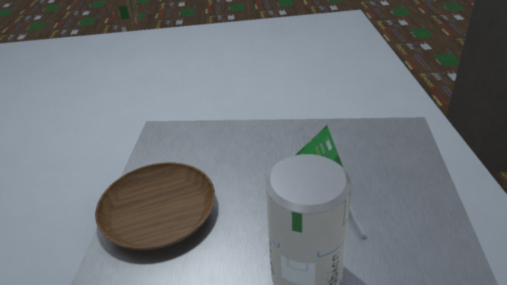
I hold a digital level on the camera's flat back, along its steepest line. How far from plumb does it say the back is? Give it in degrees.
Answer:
37
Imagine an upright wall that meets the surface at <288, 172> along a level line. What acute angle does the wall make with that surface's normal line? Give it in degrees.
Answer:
0
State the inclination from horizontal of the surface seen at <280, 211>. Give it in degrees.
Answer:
90
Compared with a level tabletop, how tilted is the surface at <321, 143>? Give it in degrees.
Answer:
65
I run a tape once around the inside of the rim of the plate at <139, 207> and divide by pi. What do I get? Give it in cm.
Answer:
13
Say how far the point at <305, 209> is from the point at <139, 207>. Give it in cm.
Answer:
24
